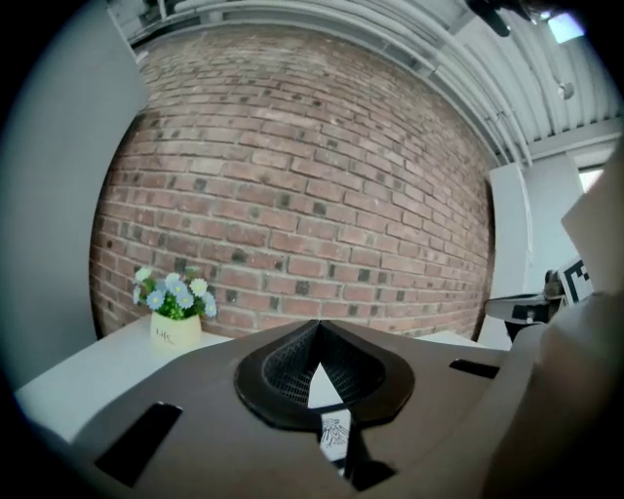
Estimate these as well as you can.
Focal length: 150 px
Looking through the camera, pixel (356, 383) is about 0.07 m away.
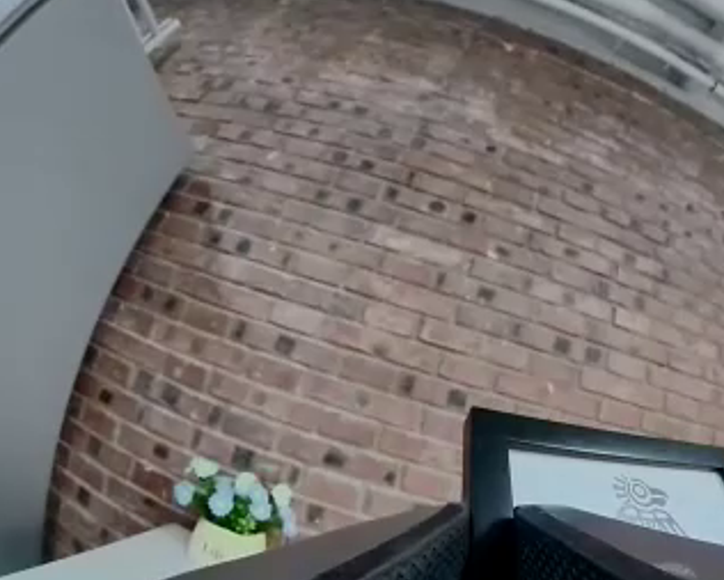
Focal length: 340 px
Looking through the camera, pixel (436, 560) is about 0.07 m away.
